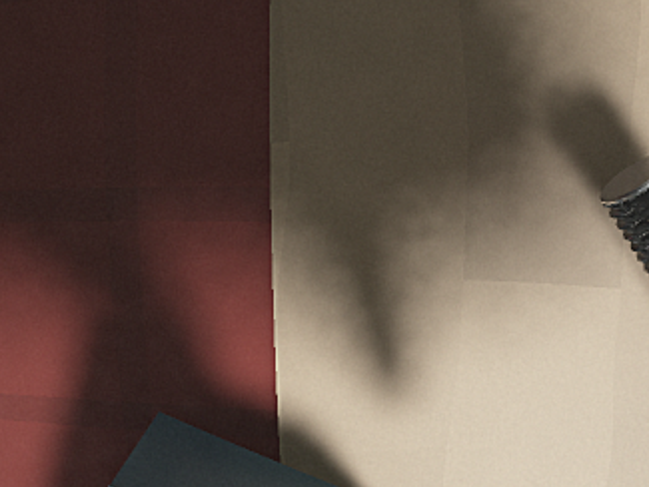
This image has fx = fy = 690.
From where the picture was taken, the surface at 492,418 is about 0.107 m away.
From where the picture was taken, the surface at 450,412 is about 0.108 m away.
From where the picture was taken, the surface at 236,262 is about 0.107 m away.
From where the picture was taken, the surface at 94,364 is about 0.112 m away.
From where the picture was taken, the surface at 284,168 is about 0.102 m away.
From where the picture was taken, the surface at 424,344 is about 0.106 m away.
